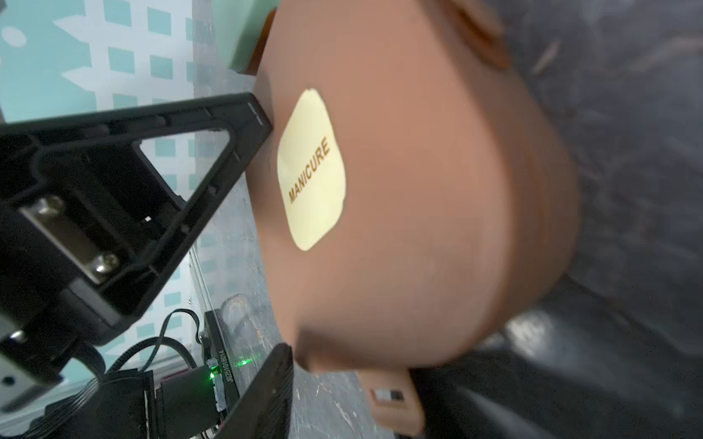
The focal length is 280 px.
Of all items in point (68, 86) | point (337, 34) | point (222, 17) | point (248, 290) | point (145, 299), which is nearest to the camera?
point (337, 34)

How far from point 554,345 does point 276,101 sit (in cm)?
10.7

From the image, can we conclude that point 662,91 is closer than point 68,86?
Yes

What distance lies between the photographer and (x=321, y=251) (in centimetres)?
8.6

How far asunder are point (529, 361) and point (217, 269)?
0.35 metres

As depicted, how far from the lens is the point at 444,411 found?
2.69 inches

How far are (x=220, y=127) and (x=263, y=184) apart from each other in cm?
2.8

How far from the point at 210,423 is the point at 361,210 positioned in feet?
1.11

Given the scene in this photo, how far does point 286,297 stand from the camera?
10.9 centimetres

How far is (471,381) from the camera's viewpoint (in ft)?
0.26

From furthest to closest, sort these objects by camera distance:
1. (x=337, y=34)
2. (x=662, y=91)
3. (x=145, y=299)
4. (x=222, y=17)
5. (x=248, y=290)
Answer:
(x=248, y=290), (x=222, y=17), (x=145, y=299), (x=337, y=34), (x=662, y=91)

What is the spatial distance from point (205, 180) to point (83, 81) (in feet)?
1.49

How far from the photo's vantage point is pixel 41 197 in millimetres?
79

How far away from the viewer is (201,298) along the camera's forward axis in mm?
483

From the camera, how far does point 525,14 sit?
60 millimetres

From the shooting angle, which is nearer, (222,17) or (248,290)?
(222,17)

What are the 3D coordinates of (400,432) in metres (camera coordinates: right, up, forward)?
(0.012, -0.051, 0.076)

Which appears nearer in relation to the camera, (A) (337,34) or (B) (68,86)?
(A) (337,34)

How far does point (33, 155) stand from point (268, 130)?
68 mm

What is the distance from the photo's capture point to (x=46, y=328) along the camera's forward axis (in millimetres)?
83

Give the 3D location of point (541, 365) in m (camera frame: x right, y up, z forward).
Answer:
(0.043, -0.031, 0.066)

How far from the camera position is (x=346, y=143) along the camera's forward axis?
0.07 m

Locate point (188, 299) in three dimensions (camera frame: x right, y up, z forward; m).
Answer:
(-0.348, -0.157, 0.596)
